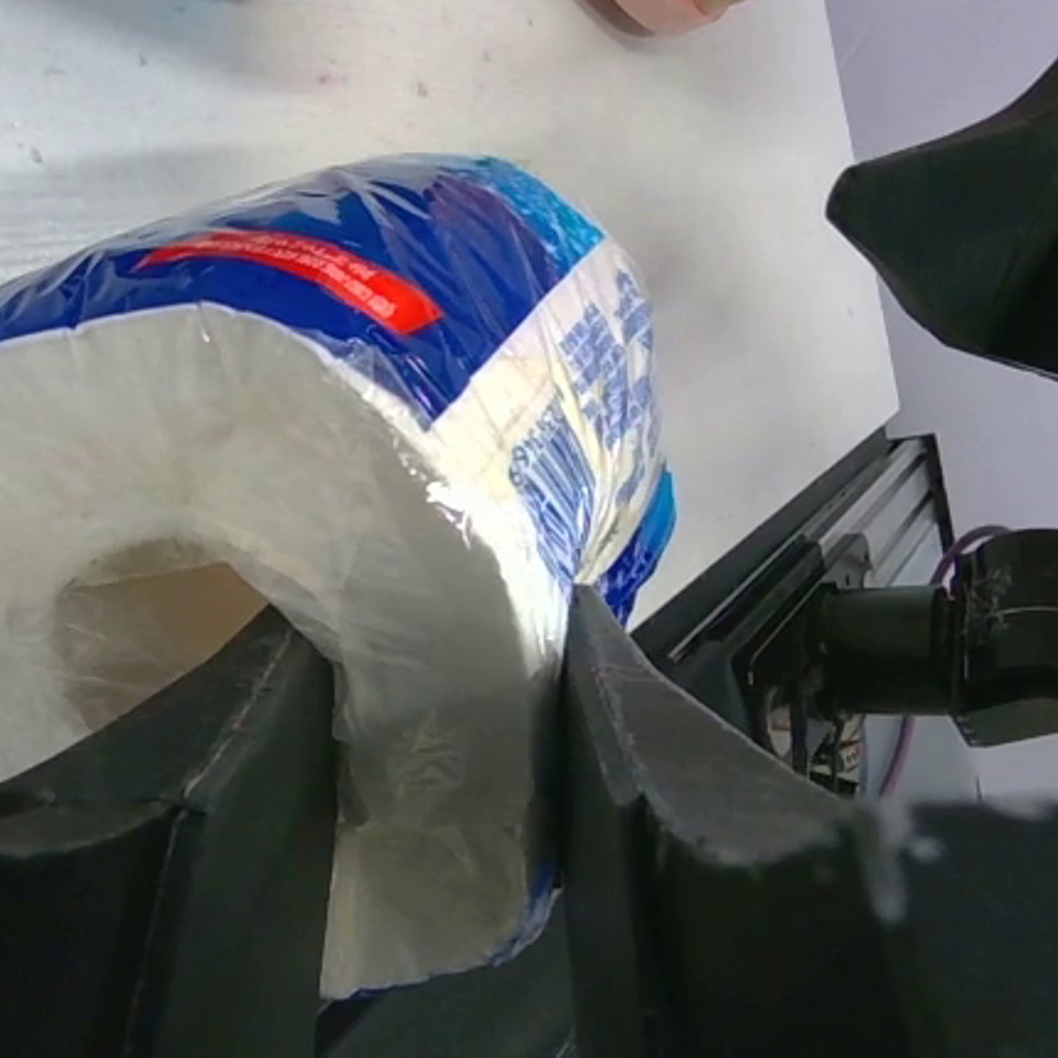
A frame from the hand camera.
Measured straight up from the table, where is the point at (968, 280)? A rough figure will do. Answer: 0.14 meters
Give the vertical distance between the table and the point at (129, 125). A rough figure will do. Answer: 0.00 meters
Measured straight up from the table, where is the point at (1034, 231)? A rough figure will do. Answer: 0.15 meters
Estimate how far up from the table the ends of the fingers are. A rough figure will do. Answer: 0.10 meters
